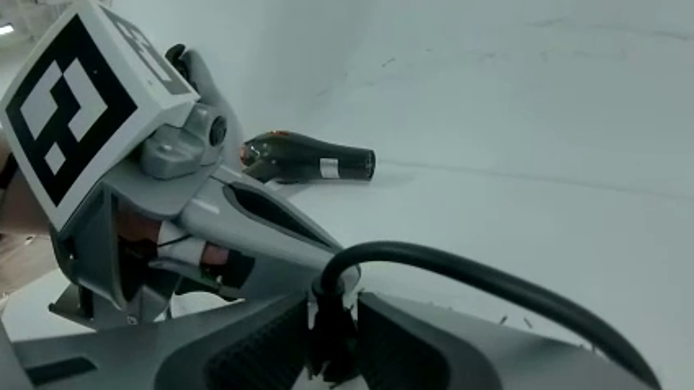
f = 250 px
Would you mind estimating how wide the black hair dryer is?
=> 6.8cm
